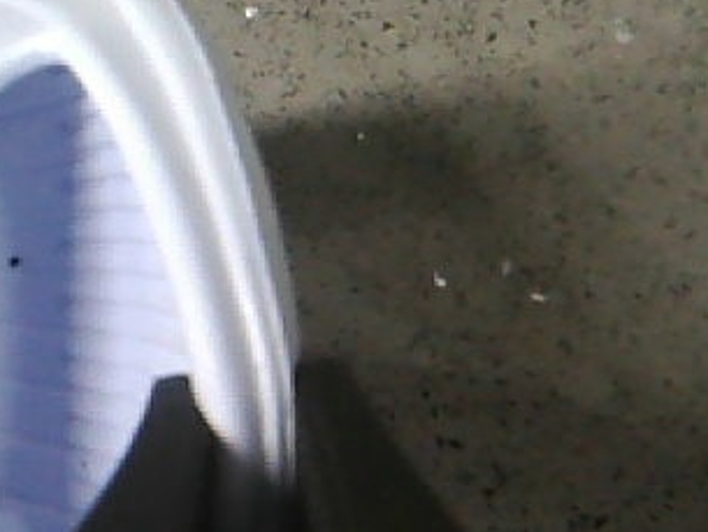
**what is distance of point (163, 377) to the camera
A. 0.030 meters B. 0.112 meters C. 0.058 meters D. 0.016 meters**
B

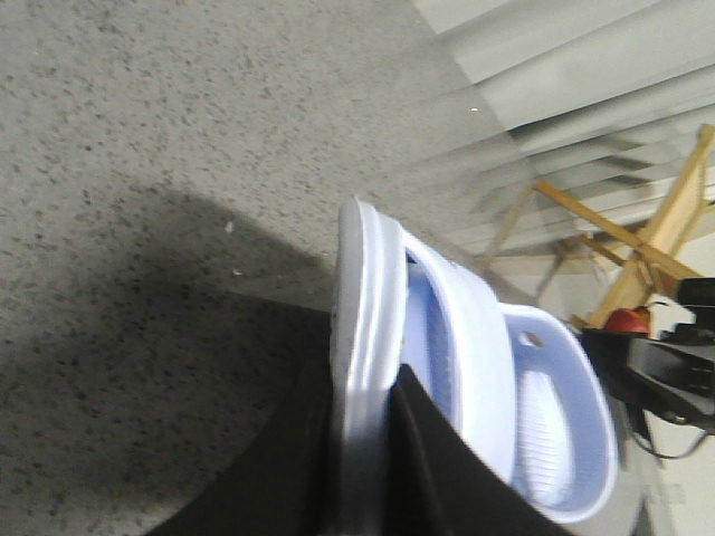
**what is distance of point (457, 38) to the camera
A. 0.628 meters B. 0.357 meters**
A

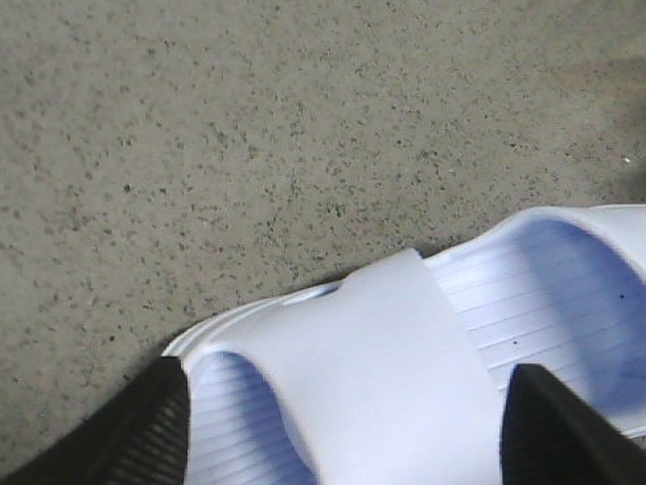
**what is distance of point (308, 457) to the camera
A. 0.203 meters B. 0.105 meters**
A

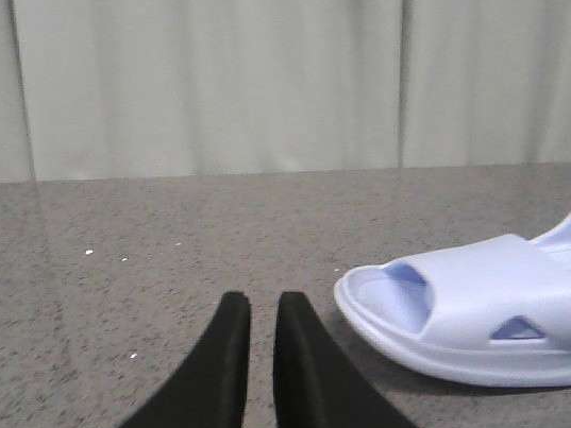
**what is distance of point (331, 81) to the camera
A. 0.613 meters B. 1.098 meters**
A

